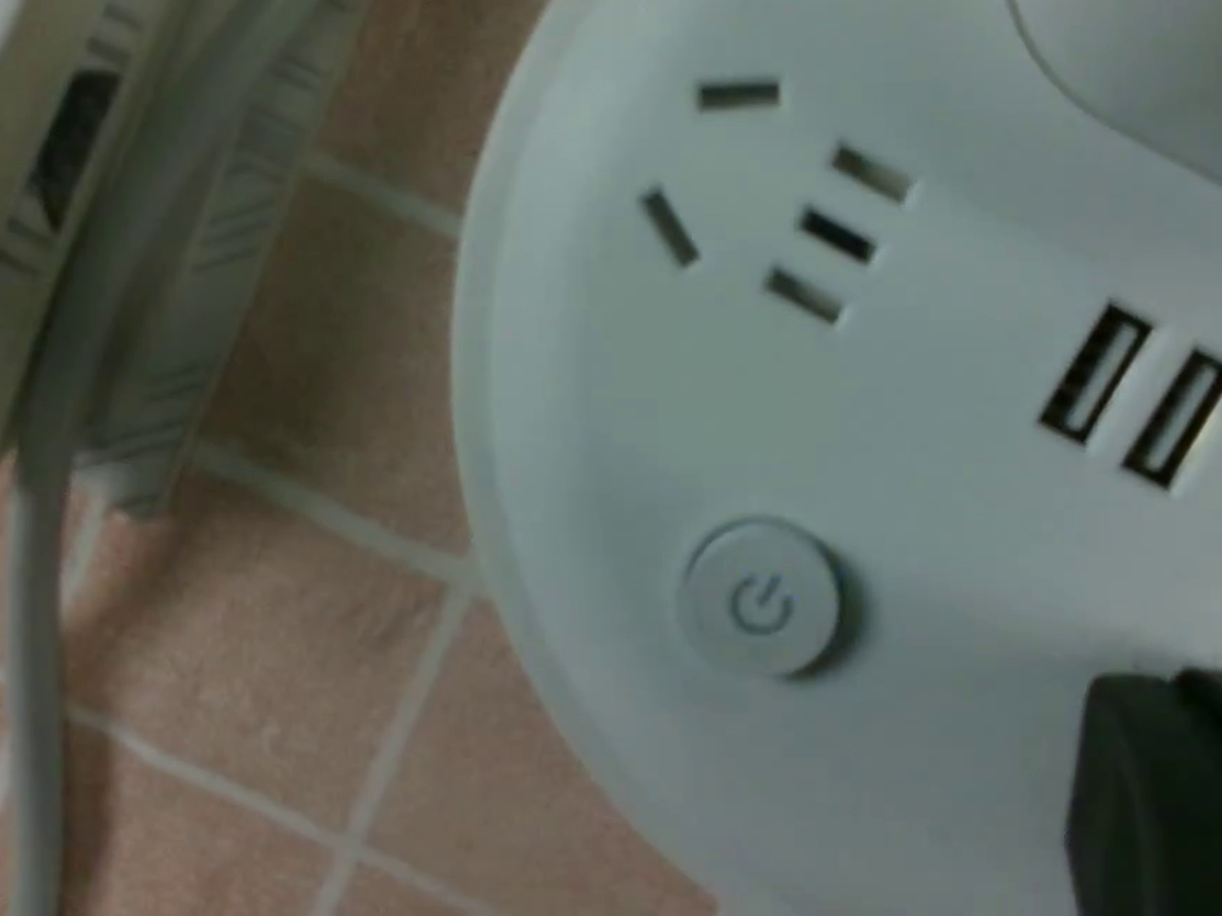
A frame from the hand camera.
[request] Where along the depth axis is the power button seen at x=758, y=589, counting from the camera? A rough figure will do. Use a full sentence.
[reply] From the viewpoint of this photo, the power button seen at x=758, y=589 is 0.13 meters away.
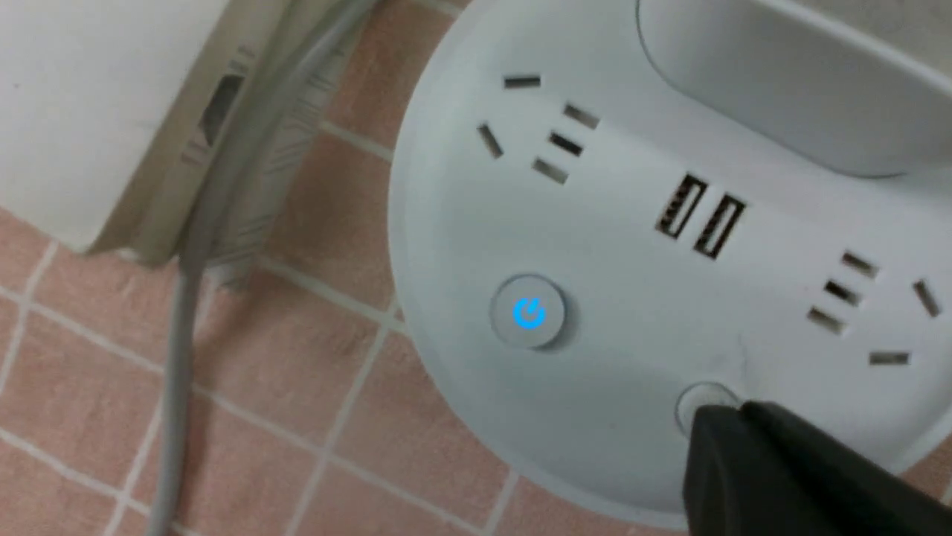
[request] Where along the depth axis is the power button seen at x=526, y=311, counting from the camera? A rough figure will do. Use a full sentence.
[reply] From the viewpoint of this photo, the power button seen at x=526, y=311 is 0.15 meters away.
